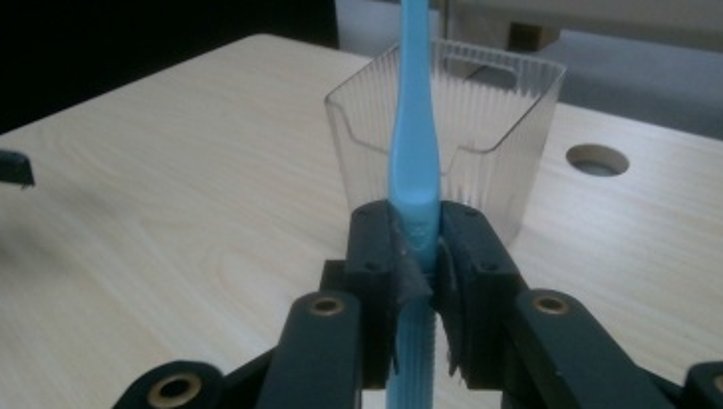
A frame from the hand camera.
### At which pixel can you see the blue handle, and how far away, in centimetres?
(412, 157), 8 cm

